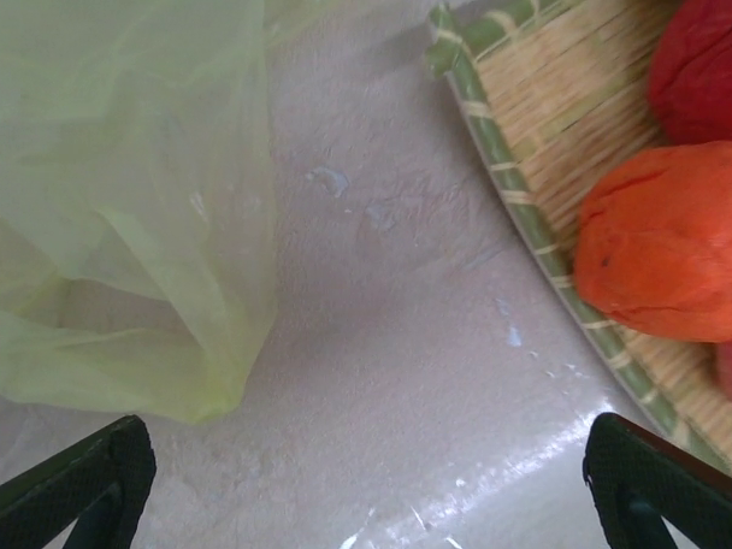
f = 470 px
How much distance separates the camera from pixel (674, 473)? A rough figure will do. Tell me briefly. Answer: 0.07 m, roughly.
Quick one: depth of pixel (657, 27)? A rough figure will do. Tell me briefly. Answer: Looks like 0.17 m.
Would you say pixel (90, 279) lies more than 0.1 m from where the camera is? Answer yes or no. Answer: yes
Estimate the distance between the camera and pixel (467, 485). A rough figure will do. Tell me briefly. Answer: Looks like 0.17 m.
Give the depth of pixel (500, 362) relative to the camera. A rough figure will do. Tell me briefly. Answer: Roughly 0.17 m.
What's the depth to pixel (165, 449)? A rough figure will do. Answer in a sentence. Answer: That's 0.16 m.
